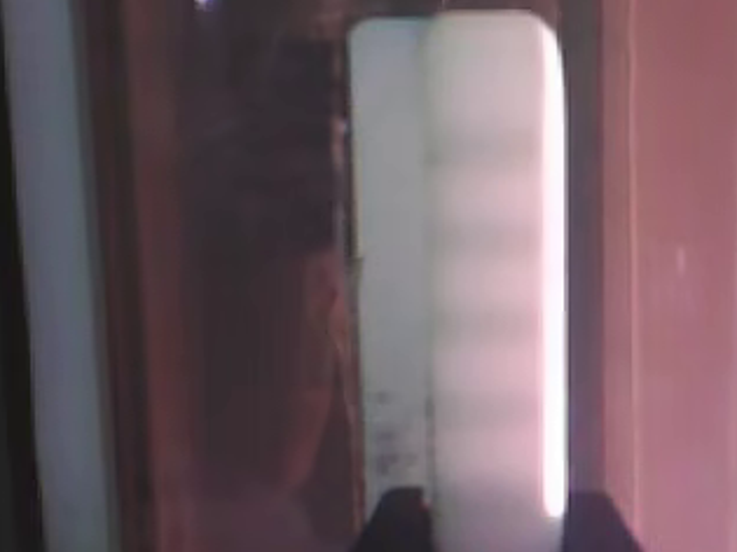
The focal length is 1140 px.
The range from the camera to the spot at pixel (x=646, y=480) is 144 mm.
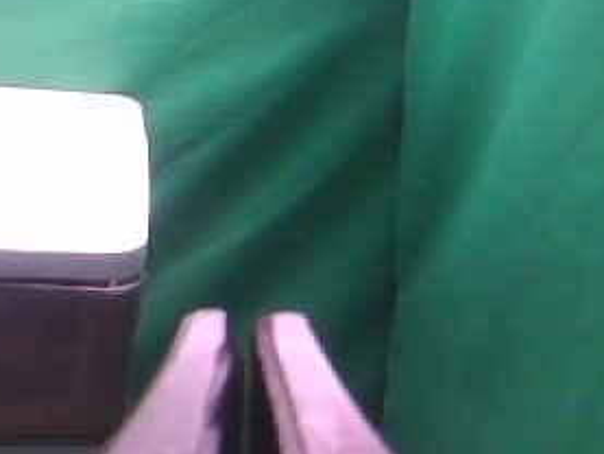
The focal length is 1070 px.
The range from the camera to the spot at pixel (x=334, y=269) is 763 mm.
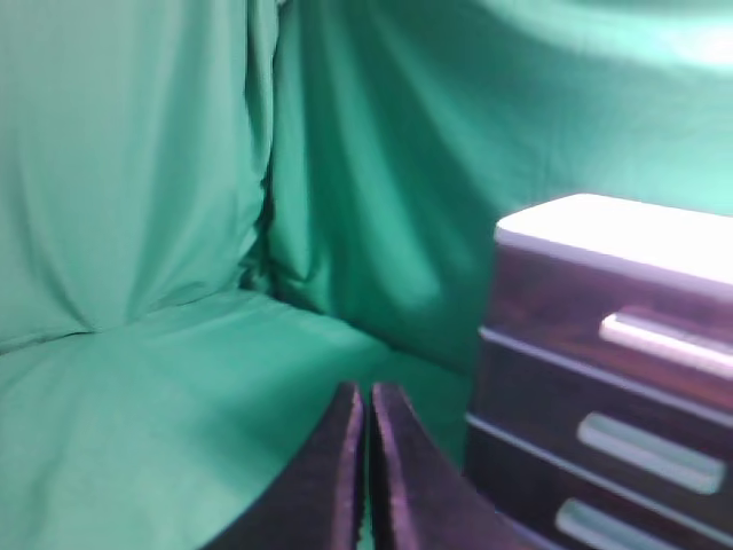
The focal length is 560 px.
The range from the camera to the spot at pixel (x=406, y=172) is 838 mm.
